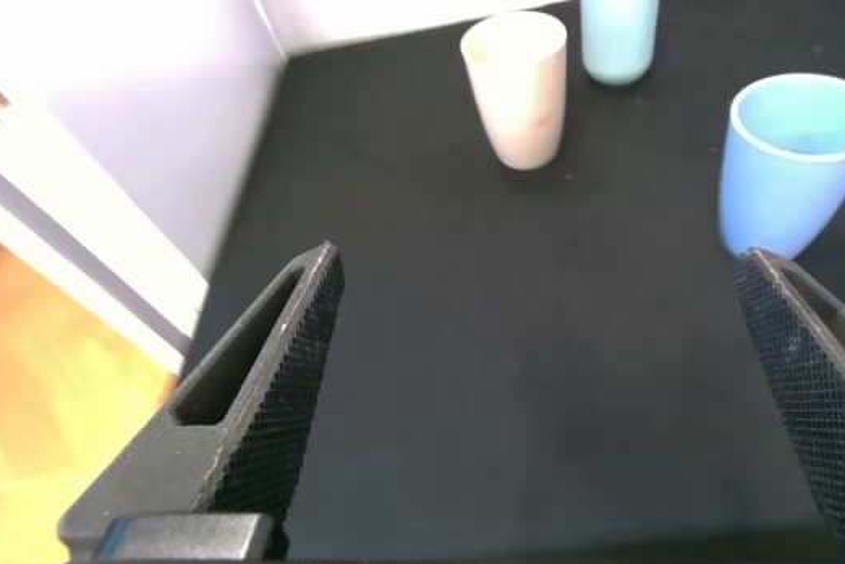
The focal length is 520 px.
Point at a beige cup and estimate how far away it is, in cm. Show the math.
Pixel: (518, 86)
Endpoints: (473, 90), (565, 90)
Apparent size = 565 - 473 = 92 px
Actual size ≈ 7.3 cm
Distance from the camera = focal length × actual size / apparent size = 520 × 7.3 / 92 = 41.3 cm
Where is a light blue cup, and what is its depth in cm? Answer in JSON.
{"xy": [800, 159], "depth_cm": 27.3}
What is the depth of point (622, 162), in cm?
43.3
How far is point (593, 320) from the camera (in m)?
0.348
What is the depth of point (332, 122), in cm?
55.0
